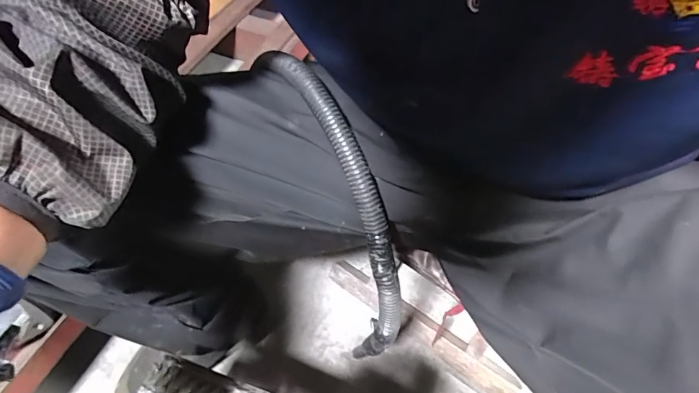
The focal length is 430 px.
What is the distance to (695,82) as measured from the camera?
0.167 meters

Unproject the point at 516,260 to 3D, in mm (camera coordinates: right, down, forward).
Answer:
(136, 53, 353)

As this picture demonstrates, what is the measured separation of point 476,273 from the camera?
36.9 centimetres

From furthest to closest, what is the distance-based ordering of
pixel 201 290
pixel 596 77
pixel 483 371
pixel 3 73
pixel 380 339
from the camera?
pixel 483 371, pixel 201 290, pixel 380 339, pixel 3 73, pixel 596 77

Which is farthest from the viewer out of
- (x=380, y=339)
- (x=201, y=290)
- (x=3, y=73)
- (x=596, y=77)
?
(x=201, y=290)

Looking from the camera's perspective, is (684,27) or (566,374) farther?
(566,374)

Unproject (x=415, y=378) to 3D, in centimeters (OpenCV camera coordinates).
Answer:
(9.3, 25.8, 61.4)

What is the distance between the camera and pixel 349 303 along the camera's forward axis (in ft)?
2.230

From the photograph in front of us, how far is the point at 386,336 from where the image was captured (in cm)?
42.5

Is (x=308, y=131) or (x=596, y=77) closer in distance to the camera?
(x=596, y=77)

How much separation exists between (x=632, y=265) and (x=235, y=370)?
1.783 ft

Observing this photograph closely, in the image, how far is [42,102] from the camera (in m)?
0.231

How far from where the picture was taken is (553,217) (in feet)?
1.083

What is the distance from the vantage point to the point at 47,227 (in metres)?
0.230

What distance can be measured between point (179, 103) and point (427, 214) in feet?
0.675

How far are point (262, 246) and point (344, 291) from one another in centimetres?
32.4

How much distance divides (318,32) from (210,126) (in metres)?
0.133

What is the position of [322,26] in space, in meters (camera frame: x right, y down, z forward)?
(-0.015, -0.096, 0.246)

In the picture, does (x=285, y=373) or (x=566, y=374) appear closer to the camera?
(x=566, y=374)

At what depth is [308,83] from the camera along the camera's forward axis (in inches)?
14.15

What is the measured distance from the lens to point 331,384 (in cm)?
62.0

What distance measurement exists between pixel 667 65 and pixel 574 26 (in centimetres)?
3.6

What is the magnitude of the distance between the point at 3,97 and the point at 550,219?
356 millimetres
